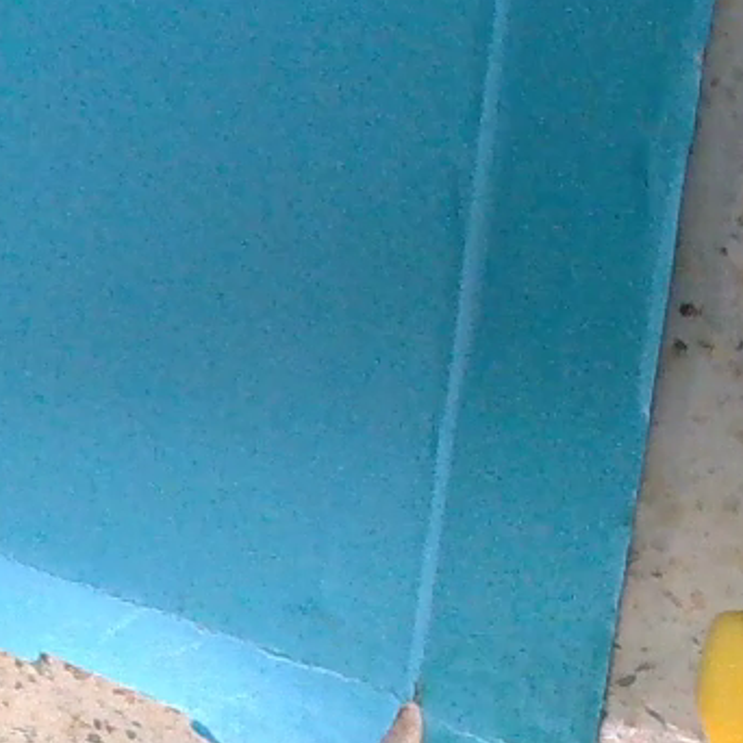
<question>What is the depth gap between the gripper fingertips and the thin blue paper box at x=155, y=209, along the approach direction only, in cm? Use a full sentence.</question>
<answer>The forward distance from the fingertips along the tool axis to the thin blue paper box at x=155, y=209 is 8.7 centimetres.</answer>
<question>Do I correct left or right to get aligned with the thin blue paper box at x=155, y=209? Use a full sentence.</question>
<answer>In the photo, the thin blue paper box at x=155, y=209 is found to the left of the gripper.</answer>
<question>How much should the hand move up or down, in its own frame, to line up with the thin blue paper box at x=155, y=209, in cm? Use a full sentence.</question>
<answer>The up/down offset of the thin blue paper box at x=155, y=209 from the tool axis, in the gripper's own frame, is 2.4 centimetres up.</answer>
